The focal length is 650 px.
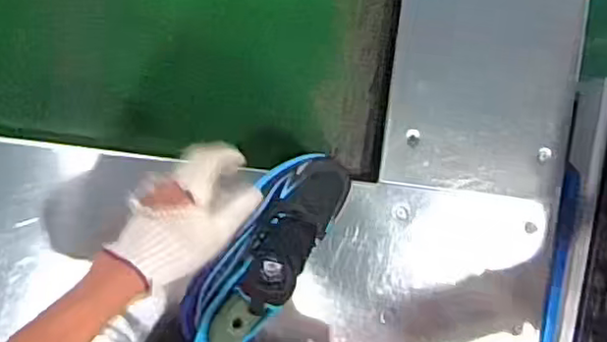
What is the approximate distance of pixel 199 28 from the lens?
0.76m

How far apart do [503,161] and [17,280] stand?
606 mm

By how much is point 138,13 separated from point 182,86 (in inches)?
4.00

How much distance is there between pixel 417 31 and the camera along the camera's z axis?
0.80 meters

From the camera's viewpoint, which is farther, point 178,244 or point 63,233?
point 63,233

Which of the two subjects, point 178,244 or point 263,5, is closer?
point 178,244

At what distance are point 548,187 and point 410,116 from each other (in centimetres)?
20.0

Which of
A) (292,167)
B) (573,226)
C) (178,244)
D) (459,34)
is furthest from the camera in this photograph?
(573,226)

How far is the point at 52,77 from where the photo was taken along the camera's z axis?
74.7 cm

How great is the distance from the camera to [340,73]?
2.619 feet

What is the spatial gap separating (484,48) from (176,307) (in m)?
0.50

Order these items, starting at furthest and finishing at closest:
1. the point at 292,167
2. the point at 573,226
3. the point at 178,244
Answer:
the point at 573,226, the point at 292,167, the point at 178,244

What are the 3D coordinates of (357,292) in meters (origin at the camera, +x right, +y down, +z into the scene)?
(0.064, 0.147, 0.804)

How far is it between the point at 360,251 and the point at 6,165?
43.2cm

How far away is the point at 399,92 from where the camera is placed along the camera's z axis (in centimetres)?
79.8

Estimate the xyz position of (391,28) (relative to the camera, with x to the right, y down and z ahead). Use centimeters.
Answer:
(10.7, -17.4, 79.9)

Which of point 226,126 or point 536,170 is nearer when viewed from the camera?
point 226,126

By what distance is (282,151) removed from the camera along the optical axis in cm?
77.6

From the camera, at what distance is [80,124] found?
29.57 inches

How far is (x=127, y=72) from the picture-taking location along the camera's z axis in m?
0.76

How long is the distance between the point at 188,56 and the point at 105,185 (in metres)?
0.18

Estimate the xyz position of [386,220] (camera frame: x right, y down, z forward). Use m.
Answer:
(0.100, 0.060, 0.802)

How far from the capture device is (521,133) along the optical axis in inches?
33.02
